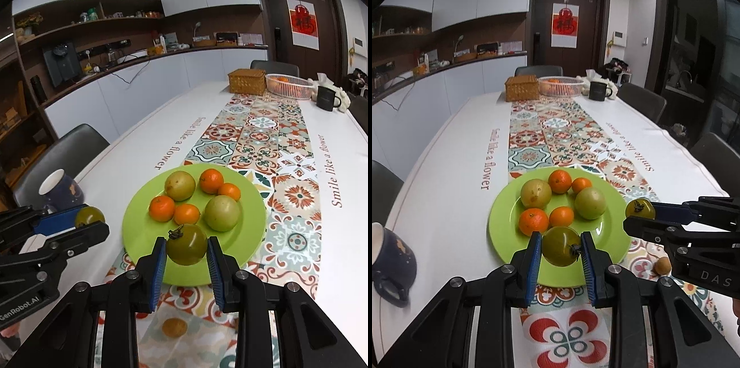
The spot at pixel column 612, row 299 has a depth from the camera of 6.2 cm.
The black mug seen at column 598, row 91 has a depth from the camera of 75.5 cm.
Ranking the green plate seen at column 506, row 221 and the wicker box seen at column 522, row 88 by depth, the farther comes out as the wicker box.
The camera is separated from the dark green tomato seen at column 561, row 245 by 10.8 cm.
